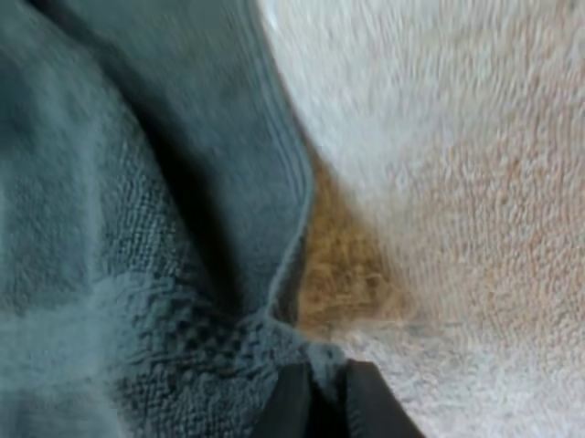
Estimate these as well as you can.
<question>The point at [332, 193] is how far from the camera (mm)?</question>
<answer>Around 209 mm.</answer>
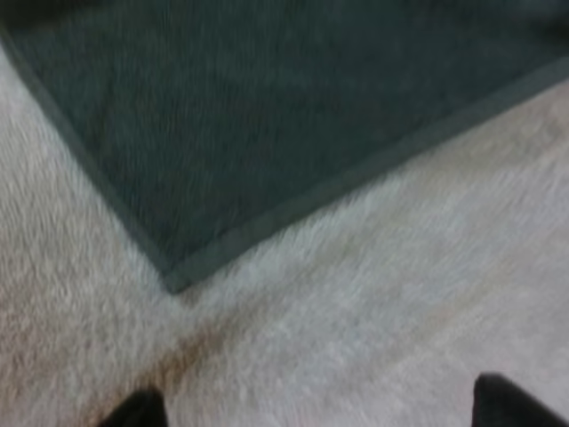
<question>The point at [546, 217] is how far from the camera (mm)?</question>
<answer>Around 324 mm.</answer>
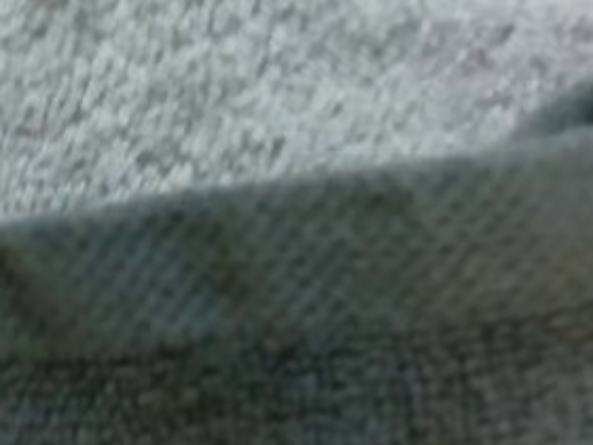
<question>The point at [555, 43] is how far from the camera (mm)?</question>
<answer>Around 169 mm.</answer>
